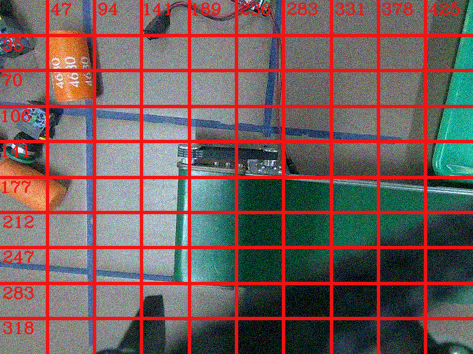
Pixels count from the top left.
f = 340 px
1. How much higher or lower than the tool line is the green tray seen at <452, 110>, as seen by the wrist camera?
Up: 4.4 inches.
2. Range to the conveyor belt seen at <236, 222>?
16.7 inches.
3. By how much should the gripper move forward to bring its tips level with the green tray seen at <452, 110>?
11.5 inches.
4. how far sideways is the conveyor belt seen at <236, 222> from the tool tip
Left: 0.7 inches.
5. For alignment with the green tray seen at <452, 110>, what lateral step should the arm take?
Right: 10.1 inches.
